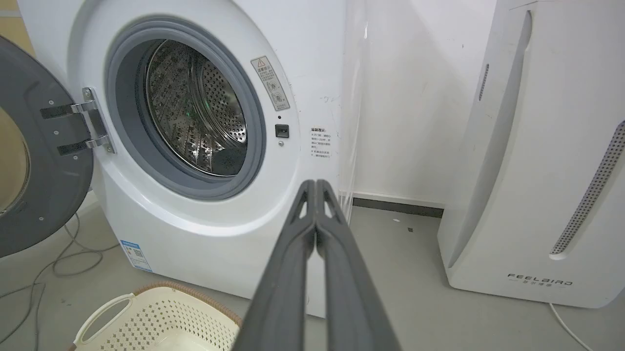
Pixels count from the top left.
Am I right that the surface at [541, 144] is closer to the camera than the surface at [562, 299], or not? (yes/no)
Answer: yes
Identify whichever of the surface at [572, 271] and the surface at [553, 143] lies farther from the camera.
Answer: the surface at [572, 271]
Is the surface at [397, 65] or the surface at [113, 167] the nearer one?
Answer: the surface at [113, 167]
